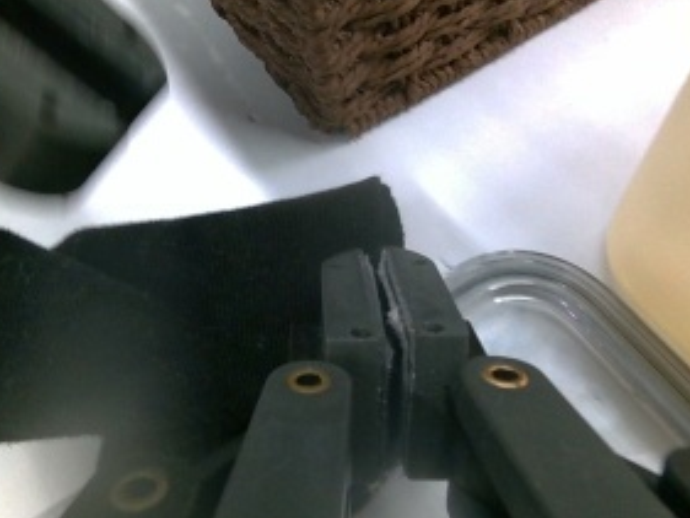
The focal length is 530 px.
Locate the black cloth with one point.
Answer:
[175,300]

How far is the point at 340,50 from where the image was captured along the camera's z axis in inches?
5.98

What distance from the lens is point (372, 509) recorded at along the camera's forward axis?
0.429 ft

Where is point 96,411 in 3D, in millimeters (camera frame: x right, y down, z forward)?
(-46, 28, 97)

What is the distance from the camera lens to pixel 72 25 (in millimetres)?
85

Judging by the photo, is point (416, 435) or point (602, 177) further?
point (602, 177)

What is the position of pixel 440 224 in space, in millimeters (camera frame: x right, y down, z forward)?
(30, -11, 167)

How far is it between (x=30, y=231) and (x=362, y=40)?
0.420 ft

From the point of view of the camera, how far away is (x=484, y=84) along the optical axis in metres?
0.191

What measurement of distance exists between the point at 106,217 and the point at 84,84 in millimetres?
95

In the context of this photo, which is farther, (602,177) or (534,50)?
(534,50)

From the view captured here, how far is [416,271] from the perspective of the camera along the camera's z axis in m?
0.091

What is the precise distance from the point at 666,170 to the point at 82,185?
0.113 m

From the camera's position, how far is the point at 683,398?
13.6 cm

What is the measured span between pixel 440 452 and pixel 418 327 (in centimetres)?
1.8

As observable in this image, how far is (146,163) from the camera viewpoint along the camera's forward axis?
189 millimetres

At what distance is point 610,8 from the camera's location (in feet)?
0.666

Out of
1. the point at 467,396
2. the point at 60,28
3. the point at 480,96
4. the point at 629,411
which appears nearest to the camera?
the point at 467,396
